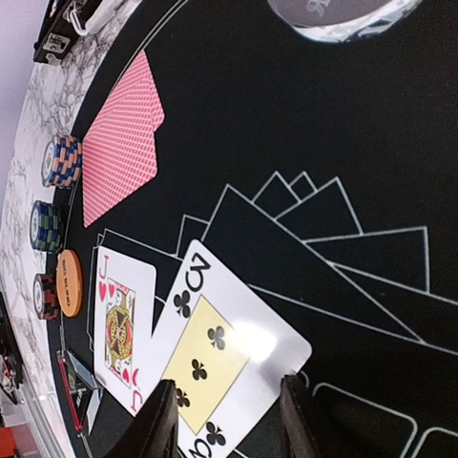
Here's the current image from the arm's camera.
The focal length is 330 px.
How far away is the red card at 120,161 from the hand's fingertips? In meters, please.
0.134 m.
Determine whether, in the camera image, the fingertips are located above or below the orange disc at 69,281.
Below.
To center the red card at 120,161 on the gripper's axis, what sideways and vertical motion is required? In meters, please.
0.059 m left, 0.043 m up.
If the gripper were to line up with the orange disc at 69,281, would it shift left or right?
Left.
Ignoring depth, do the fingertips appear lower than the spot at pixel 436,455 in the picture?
No.
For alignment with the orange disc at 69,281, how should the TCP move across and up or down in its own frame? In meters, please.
0.112 m left, 0.041 m down.
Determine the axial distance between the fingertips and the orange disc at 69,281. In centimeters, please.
11.5 cm.
